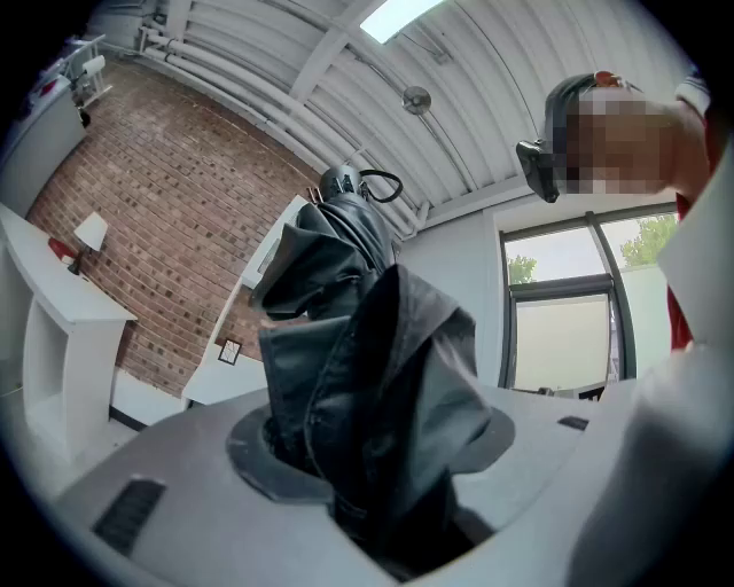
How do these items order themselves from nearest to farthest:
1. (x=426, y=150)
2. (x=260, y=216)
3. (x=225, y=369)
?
(x=225, y=369) < (x=260, y=216) < (x=426, y=150)

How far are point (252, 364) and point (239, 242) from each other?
857mm

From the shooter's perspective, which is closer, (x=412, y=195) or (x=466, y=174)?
(x=466, y=174)

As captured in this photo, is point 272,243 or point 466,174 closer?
point 272,243

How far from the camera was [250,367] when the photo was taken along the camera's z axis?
97.5cm

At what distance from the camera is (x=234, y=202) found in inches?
40.07

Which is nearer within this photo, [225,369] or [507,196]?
[225,369]

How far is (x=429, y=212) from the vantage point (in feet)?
6.426

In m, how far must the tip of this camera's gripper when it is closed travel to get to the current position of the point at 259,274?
0.994

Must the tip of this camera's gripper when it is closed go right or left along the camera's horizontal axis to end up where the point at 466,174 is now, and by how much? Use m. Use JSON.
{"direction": "right", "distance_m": 0.993}

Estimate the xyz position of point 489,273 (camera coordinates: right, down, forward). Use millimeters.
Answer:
(1007, -182, 1269)

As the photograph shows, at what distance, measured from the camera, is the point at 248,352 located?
1043 mm

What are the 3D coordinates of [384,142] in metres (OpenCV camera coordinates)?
(0.165, -1.517, 1.389)

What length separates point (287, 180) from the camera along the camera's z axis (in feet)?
4.247

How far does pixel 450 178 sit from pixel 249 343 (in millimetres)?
2387

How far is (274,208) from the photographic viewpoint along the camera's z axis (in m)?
1.229

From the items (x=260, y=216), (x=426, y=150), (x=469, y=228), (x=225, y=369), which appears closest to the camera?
(x=225, y=369)

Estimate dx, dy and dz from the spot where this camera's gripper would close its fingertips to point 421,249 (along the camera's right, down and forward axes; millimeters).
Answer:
(632, -605, 1885)

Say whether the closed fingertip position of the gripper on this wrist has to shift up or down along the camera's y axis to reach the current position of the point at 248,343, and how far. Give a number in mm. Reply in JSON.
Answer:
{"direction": "down", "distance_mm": 284}

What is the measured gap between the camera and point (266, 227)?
1187 millimetres

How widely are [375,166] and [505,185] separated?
136.3 centimetres

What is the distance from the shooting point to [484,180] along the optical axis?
1.433 meters

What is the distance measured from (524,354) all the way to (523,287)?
560 millimetres

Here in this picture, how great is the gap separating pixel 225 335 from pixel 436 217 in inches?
90.30

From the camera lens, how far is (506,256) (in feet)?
4.642

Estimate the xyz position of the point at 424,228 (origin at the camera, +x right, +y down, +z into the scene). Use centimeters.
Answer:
(74.1, -87.1, 212.3)

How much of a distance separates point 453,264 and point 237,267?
1836 millimetres
